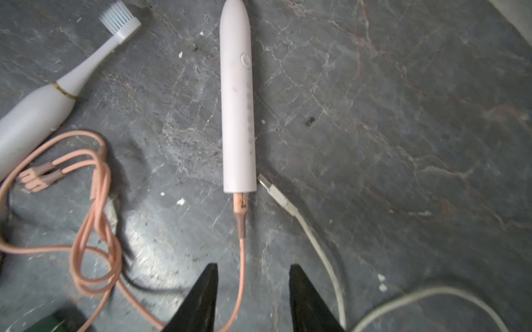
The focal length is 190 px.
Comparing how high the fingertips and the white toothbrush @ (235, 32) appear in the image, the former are lower.
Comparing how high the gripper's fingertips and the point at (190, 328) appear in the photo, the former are higher.
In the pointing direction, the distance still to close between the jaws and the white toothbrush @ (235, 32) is 9.5 centimeters.
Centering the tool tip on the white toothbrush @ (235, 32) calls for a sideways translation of 1.6 centimeters to the left.
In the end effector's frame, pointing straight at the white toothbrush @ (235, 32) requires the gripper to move up.
